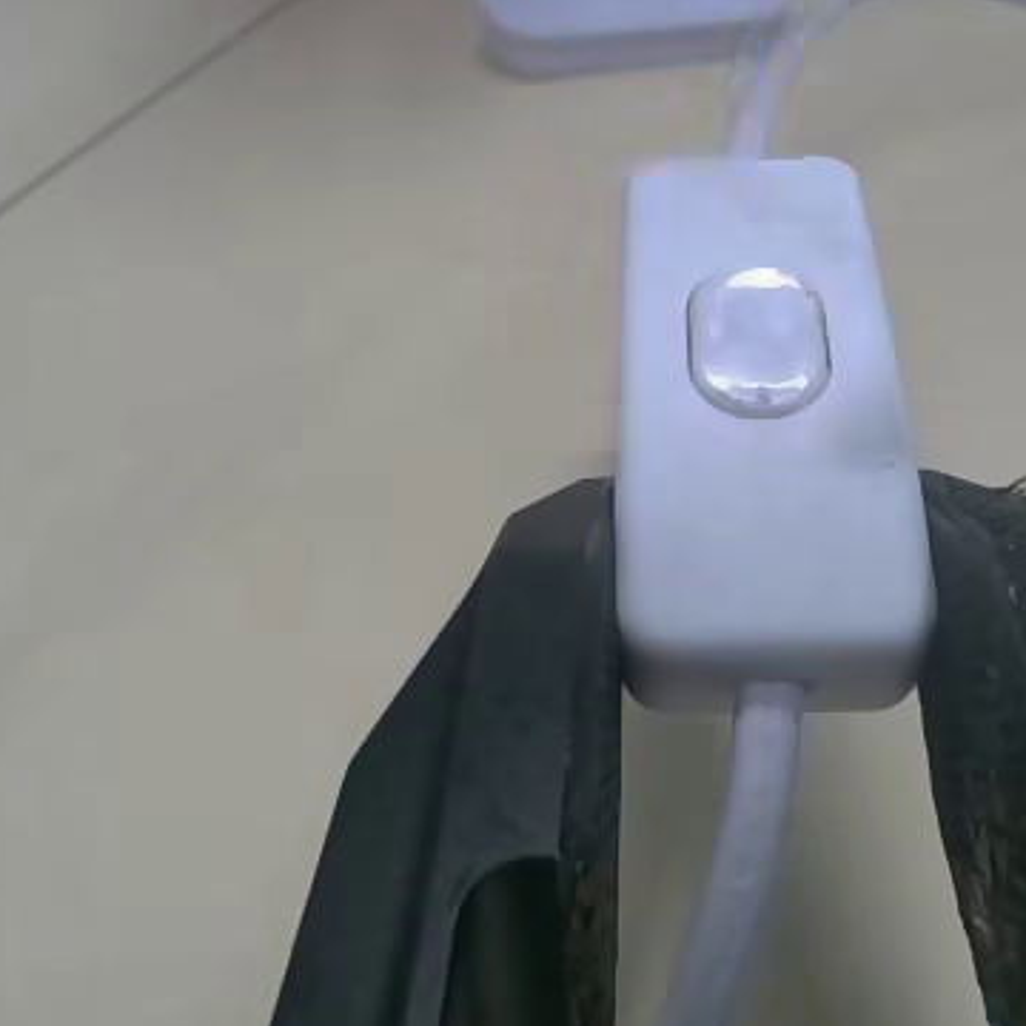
In reality, the small white switch at (759, 354) is 1 cm wide.
The small white switch at (759, 354) is at a depth of 9 cm.
